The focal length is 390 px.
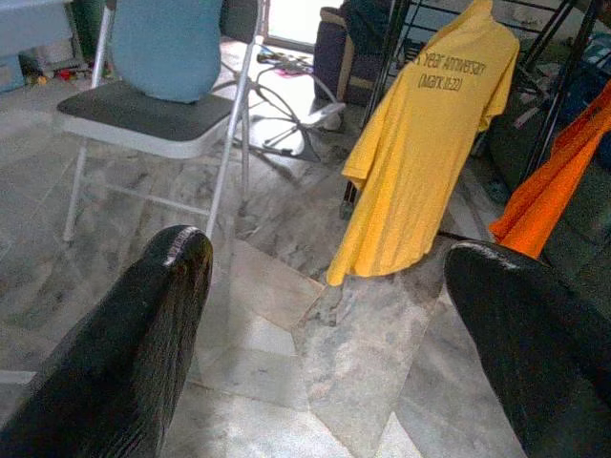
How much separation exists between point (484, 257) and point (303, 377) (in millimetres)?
900

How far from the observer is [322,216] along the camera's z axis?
55.71 inches

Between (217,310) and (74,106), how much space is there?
593 mm

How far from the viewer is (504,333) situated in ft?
0.260

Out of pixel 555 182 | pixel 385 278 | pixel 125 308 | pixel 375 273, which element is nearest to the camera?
pixel 125 308

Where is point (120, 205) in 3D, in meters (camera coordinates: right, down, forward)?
(-0.610, -0.076, 1.261)

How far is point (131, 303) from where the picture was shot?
65 millimetres

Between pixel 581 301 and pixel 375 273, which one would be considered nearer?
pixel 581 301

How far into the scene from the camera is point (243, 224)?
4.291 ft

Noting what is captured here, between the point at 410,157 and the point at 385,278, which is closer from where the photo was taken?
the point at 410,157

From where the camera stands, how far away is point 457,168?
0.916 m

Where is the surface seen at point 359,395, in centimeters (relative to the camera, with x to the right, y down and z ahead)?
(11.7, 38.7, 90.8)

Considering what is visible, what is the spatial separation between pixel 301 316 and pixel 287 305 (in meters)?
0.049

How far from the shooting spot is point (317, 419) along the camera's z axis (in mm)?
851

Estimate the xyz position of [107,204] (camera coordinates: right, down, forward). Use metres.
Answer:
(-0.650, -0.079, 1.254)

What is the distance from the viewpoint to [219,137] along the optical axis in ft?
3.292

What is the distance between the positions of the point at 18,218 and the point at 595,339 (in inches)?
55.44

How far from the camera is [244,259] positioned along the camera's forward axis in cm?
118.8

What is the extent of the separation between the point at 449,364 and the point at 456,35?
2.541ft

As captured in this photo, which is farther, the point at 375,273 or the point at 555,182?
the point at 375,273

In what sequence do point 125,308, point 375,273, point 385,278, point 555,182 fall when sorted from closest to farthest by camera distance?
point 125,308 < point 555,182 < point 375,273 < point 385,278

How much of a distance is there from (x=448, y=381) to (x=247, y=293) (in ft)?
1.860

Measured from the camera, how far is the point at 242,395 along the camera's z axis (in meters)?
0.864
